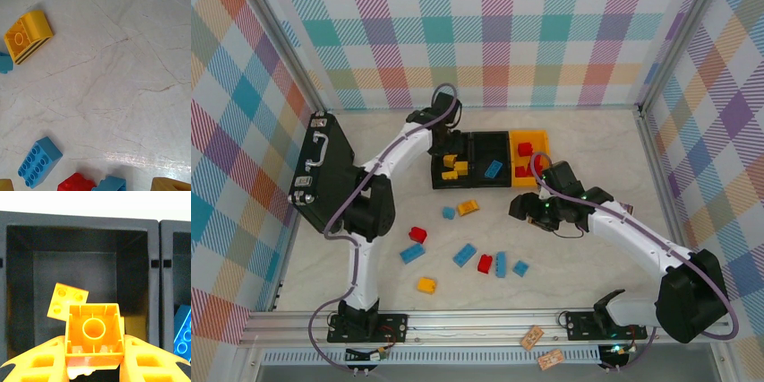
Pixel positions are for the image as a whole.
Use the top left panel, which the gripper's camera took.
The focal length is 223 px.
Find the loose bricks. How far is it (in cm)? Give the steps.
Pixel: (40, 161)
Edges: (27, 154), (49, 171)
Size in pixels = √((49 − 27)² + (171 − 154)²) = 28 px
Actual size ≈ 3.3 cm
Distance from the camera = focal length × actual size ÷ size in pixels = 223 × 3.3 ÷ 28 = 26.3 cm
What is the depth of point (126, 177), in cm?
22.0
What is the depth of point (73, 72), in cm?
23.2
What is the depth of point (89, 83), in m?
0.223
